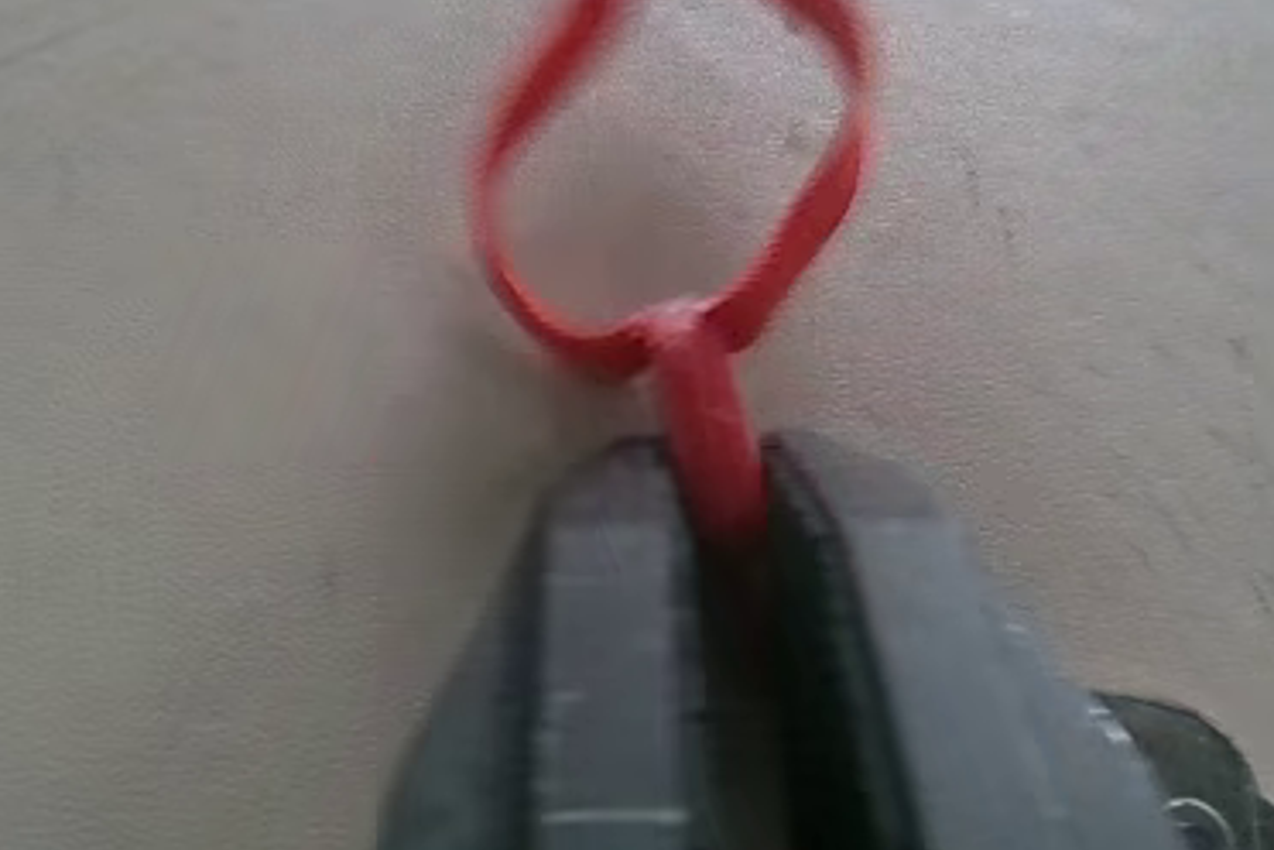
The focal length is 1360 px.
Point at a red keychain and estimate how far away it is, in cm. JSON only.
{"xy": [683, 341], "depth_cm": 9.8}
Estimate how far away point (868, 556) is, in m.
0.076
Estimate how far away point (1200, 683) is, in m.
0.104
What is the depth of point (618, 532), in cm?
7.7
